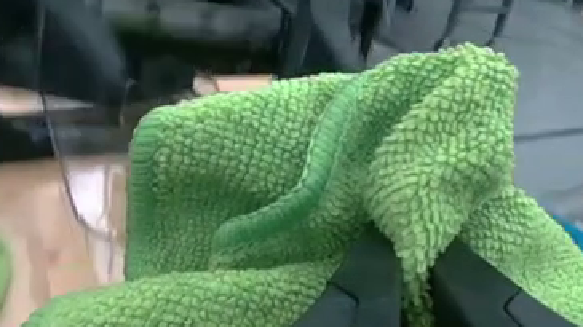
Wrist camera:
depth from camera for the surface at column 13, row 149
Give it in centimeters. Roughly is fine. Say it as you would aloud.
Fifty-seven centimetres
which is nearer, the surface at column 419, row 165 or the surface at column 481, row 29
The surface at column 419, row 165
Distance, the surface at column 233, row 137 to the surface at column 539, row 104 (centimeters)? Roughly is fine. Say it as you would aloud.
Three hundred forty-one centimetres
